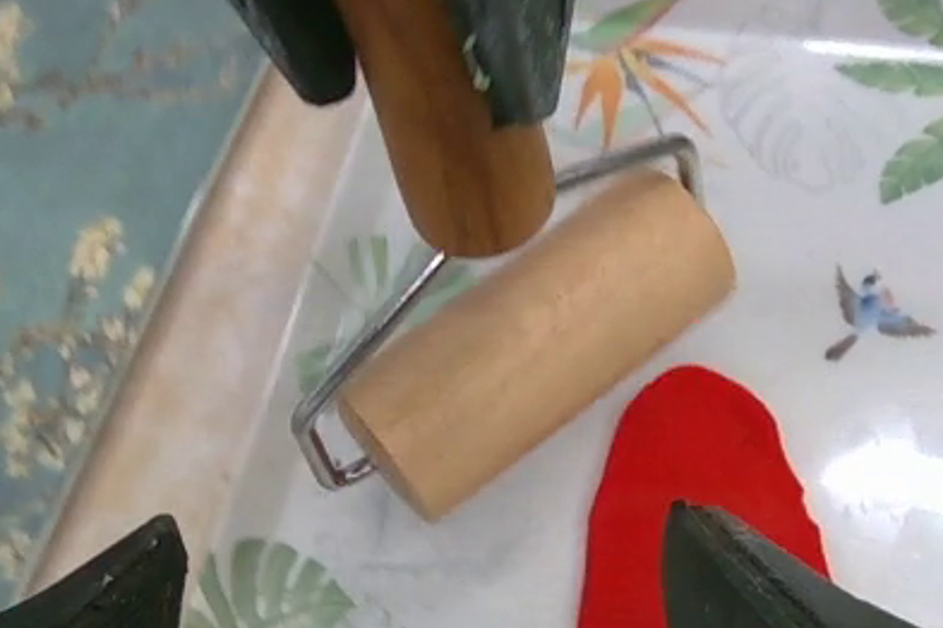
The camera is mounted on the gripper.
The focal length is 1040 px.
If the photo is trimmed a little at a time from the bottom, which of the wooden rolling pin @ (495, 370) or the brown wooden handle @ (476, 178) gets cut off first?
the wooden rolling pin
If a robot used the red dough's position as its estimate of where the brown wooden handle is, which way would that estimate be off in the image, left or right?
right
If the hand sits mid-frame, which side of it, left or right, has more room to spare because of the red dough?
left
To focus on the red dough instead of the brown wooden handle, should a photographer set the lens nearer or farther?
farther
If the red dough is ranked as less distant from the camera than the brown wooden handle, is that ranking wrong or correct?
wrong
